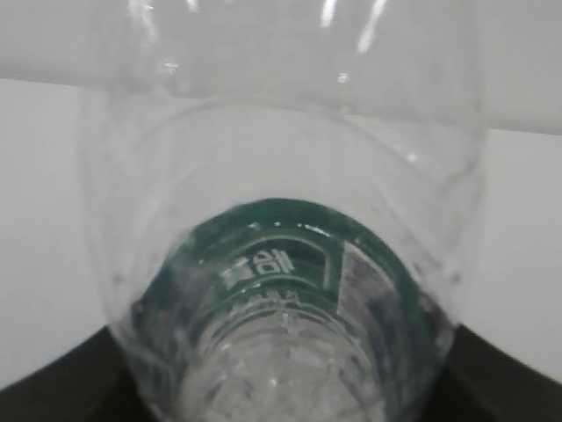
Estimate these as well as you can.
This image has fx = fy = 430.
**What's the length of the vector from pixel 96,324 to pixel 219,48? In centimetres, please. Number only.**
24.5

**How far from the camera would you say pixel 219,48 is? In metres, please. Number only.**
0.354

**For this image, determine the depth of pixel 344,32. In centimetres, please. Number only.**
34.8

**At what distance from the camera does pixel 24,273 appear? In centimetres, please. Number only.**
20.3

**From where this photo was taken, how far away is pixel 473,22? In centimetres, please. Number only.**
33.6

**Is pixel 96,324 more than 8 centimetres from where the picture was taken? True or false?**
true

